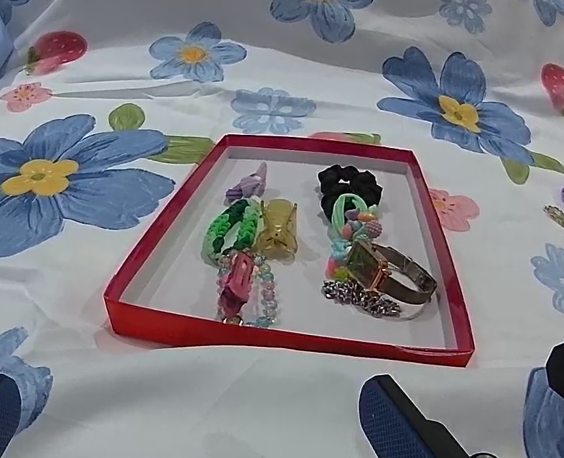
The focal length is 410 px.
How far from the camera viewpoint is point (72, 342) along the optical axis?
0.173 metres

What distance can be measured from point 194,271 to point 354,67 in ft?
1.578

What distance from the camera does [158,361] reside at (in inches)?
6.26

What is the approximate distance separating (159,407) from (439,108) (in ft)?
2.012

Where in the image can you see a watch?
(390, 271)

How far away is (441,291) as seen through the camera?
0.265 m

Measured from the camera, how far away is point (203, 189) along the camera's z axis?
1.227 feet

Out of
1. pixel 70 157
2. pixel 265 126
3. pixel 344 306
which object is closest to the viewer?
pixel 344 306

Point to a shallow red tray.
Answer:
(285, 343)

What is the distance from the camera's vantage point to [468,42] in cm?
61.8

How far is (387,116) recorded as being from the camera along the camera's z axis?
0.544 meters

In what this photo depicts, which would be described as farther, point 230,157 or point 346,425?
point 230,157

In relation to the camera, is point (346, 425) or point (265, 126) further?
point (265, 126)

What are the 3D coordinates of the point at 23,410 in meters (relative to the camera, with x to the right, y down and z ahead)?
(-0.093, 0.068, 0.117)

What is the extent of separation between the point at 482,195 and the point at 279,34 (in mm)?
385

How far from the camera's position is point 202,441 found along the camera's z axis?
0.139 meters

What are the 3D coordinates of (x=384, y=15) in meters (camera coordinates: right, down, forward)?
(0.185, -0.350, 0.595)

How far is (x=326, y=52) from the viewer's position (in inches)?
23.85

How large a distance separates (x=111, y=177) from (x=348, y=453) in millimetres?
332
